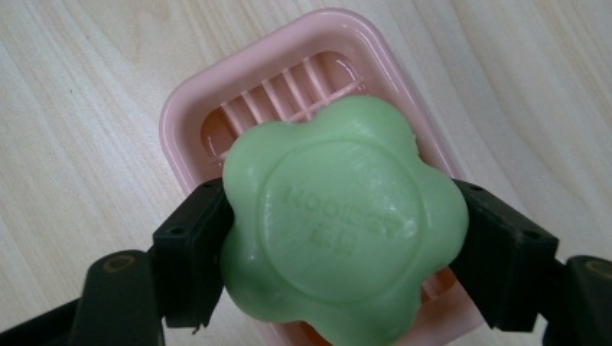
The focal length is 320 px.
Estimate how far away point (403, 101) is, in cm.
10.6
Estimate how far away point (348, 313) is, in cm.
7.0
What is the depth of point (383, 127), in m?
0.073
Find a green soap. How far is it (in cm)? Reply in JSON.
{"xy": [350, 228], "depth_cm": 7.0}
